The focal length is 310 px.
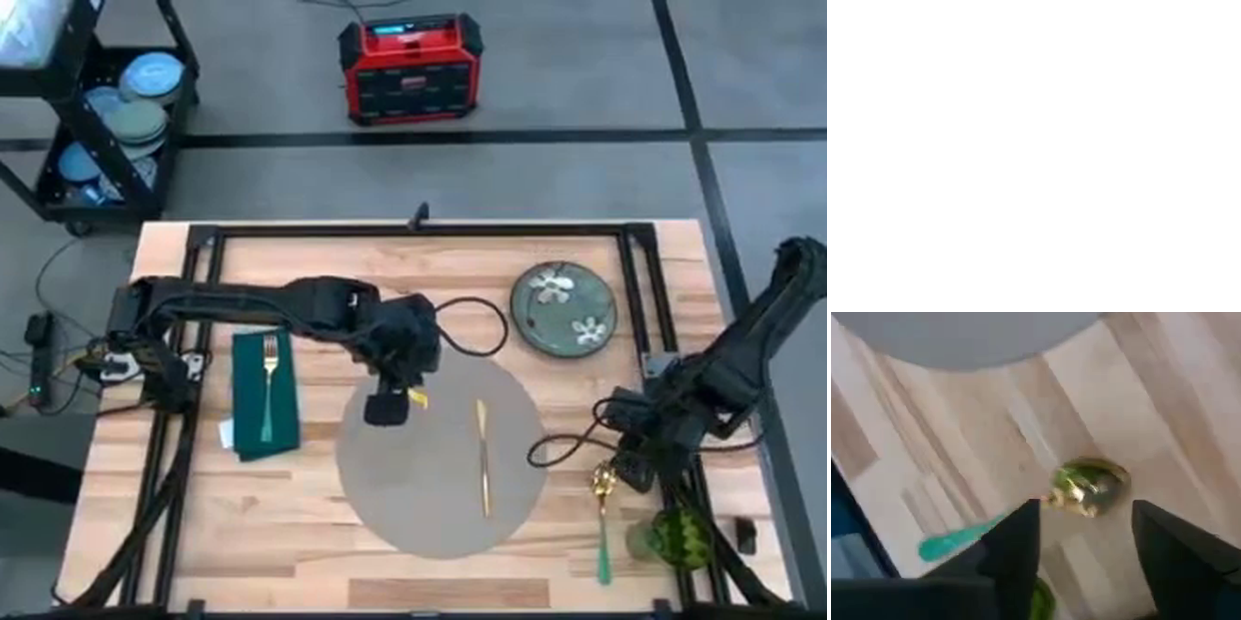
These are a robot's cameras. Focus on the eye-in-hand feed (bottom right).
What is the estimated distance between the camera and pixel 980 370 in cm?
23.9

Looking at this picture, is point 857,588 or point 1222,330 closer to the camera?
point 857,588

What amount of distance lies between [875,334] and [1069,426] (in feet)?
0.643

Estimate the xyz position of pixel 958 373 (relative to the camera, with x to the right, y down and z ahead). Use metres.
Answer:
(-0.061, -0.074, 0.248)

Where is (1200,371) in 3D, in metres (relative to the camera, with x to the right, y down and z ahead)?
(0.101, -0.057, 0.176)

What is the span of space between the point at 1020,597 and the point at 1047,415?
6.39 inches

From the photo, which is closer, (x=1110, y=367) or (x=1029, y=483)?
(x=1110, y=367)

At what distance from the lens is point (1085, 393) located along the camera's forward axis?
0.681 ft

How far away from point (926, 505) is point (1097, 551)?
15.9cm

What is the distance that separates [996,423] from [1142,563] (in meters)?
0.171

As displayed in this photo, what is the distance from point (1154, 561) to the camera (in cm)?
8.6

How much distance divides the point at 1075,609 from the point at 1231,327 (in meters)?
0.221

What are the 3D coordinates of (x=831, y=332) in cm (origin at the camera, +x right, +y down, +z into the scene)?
(-19.1, -12.5, 29.8)

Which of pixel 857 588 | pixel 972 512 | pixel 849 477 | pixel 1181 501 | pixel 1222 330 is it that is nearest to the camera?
pixel 857 588

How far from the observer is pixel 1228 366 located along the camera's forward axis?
17.0 cm

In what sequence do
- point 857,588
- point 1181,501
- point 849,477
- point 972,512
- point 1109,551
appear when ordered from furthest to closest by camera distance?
point 849,477 → point 972,512 → point 1109,551 → point 1181,501 → point 857,588

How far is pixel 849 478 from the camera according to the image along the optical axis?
12.62 inches

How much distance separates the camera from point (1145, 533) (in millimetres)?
92

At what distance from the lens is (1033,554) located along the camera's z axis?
89 mm

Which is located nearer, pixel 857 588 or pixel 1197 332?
pixel 857 588

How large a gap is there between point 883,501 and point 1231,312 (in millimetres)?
319

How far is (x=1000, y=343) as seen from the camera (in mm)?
228

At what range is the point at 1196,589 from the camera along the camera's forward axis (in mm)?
65
